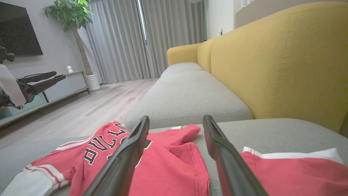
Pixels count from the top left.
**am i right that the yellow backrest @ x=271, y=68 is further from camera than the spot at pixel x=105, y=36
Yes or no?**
no

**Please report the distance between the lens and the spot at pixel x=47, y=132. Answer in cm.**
136.4 cm

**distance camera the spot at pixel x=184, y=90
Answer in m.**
0.753 m

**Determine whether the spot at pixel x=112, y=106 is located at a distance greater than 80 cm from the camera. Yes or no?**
yes

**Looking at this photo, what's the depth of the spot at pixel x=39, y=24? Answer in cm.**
214.5 cm

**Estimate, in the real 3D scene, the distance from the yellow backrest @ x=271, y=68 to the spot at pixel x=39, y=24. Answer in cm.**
340.9 cm

